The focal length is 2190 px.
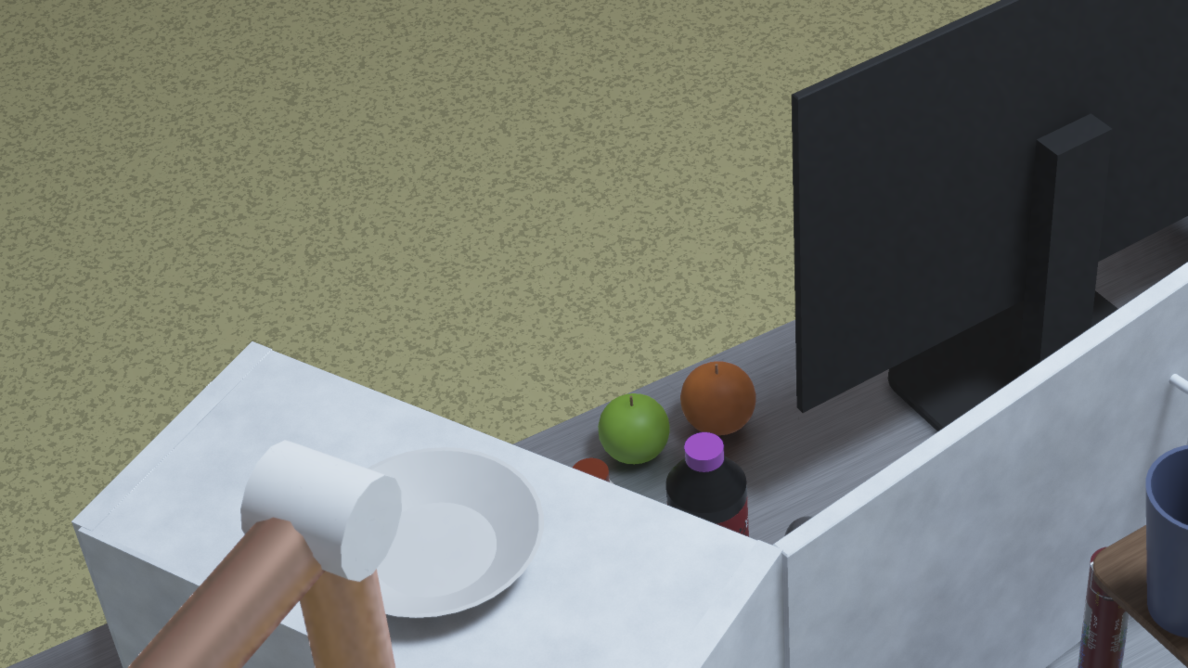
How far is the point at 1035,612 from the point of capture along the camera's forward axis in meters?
1.613

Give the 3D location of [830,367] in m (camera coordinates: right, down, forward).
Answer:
(0.186, 0.027, 1.730)

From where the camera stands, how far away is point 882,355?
1.758 meters

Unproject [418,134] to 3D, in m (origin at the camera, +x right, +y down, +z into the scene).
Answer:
(-0.303, -0.343, 3.780)

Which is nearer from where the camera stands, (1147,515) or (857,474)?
(1147,515)

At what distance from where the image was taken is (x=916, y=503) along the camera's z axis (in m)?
1.414

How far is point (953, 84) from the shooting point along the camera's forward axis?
1.616 m

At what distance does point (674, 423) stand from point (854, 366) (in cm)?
21.4

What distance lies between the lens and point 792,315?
3372 mm

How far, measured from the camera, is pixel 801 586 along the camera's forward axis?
137.5 cm

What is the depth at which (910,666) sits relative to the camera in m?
1.528

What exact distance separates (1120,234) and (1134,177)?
58 millimetres

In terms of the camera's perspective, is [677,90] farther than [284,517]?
Yes

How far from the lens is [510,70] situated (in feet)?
12.793

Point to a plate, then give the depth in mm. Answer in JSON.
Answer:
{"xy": [457, 531], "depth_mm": 1375}

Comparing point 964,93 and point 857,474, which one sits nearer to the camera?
point 964,93

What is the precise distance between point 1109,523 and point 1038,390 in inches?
8.73

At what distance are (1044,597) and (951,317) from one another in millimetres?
271
